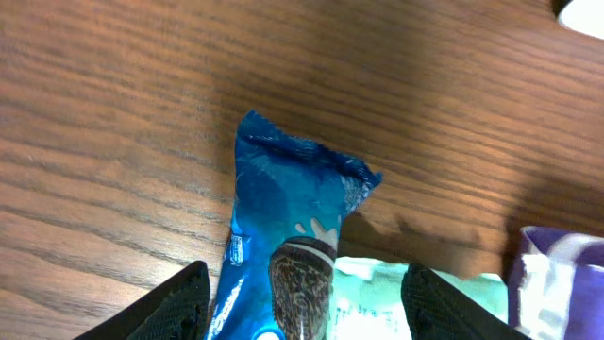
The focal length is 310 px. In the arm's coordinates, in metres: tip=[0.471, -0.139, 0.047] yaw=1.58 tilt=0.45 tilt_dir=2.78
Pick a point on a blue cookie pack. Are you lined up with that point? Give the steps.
Blue cookie pack: at (305, 184)
Where the gripper would land: (296, 268)
Gap right in the image ≈ 0.004 m
Gap up in the image ≈ 0.028 m
Image right, in the arm's axes = (cos(yaw), sin(yaw)) = (cos(1.58), sin(1.58)) = (-0.009, 1.000)
Image up, in the arm's axes = (-sin(yaw), cos(yaw)) = (-1.000, -0.009)
Move = gap right × image right + gap up × image up = 0.004 × (-0.009, 1.000) + 0.028 × (-1.000, -0.009) = (-0.028, 0.004) m
New position = tip + move = (0.471, -0.139) + (-0.028, 0.004) = (0.443, -0.135) m
Distance to move = √((-0.028)² + 0.004²) = 0.028 m
Lined up (within 0.02 m)? 0.028 ≥ 0.02, so no
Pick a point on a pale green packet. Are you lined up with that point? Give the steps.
Pale green packet: at (365, 303)
Where the gripper would land: (296, 268)
Gap right in the image ≈ 0.028 m
Gap up in the image ≈ -0.017 m
Image right, in the arm's axes = (cos(yaw), sin(yaw)) = (cos(1.58), sin(1.58)) = (-0.009, 1.000)
Image up, in the arm's axes = (-sin(yaw), cos(yaw)) = (-1.000, -0.009)
Move = gap right × image right + gap up × image up = 0.028 × (-0.009, 1.000) + (-0.017) × (-1.000, -0.009) = (0.017, 0.028) m
New position = tip + move = (0.471, -0.139) + (0.017, 0.028) = (0.488, -0.111) m
Distance to move = √(0.017² + 0.028²) = 0.033 m
Lined up (within 0.02 m)? 0.033 ≥ 0.02, so no
